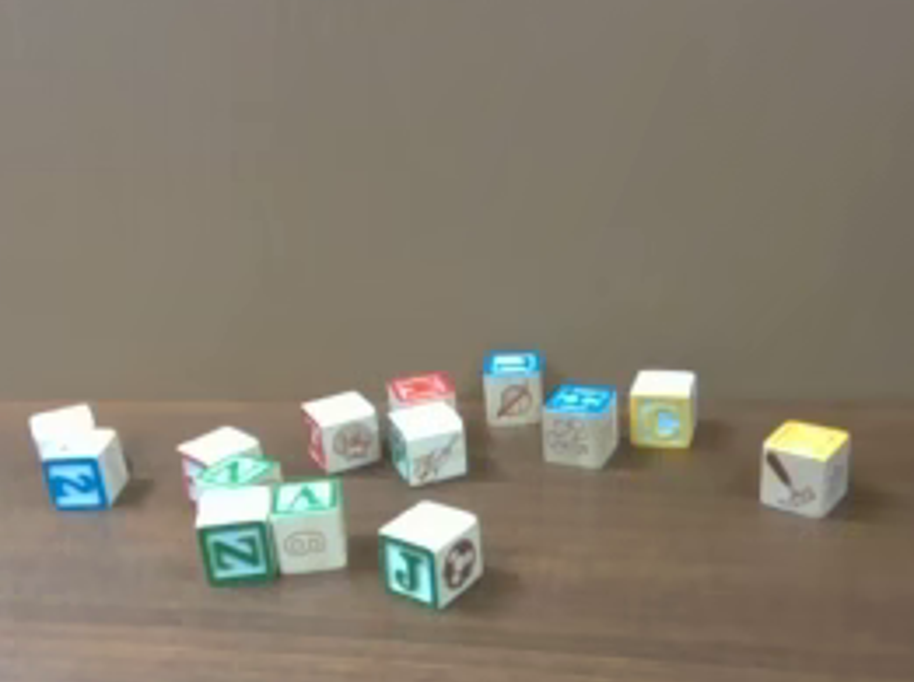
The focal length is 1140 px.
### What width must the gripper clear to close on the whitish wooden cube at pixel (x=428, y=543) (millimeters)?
42 mm

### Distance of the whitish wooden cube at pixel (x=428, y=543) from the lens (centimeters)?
45.5 cm

